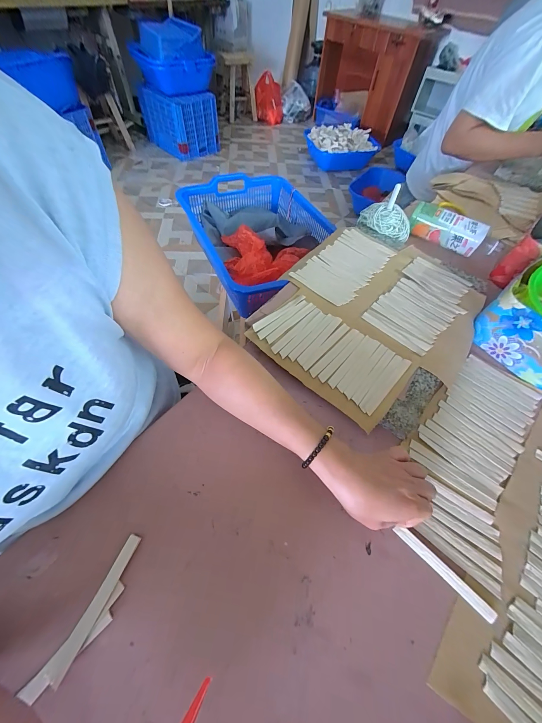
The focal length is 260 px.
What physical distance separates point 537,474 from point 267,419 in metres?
0.380

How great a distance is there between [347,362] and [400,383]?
82mm

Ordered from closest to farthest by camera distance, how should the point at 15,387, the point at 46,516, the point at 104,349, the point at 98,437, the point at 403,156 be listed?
the point at 15,387
the point at 104,349
the point at 98,437
the point at 46,516
the point at 403,156

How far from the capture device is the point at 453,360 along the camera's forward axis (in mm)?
440

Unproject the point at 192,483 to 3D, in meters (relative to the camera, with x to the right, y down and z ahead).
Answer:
(-0.099, 0.153, 0.331)

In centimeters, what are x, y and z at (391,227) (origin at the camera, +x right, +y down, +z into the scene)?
(26.8, -29.7, 58.4)

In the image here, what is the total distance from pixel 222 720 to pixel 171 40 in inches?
114.84

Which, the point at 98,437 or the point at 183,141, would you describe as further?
the point at 183,141

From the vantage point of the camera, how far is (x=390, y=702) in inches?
9.60

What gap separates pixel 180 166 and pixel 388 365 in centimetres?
248.1

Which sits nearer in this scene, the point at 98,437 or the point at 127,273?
the point at 127,273

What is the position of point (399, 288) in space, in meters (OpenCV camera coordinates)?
(0.243, -0.137, 0.497)

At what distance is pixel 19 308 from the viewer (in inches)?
6.43

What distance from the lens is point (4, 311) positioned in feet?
0.522

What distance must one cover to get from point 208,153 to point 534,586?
9.344 feet

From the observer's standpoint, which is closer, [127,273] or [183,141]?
[127,273]

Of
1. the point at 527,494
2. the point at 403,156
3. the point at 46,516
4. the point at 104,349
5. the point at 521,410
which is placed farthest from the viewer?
the point at 403,156

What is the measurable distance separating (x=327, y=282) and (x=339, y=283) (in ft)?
0.078

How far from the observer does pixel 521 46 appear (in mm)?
677

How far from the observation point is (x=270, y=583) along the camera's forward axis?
280 millimetres

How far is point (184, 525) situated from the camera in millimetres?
304

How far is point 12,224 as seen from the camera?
140mm

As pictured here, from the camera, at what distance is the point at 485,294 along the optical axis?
1.679 ft
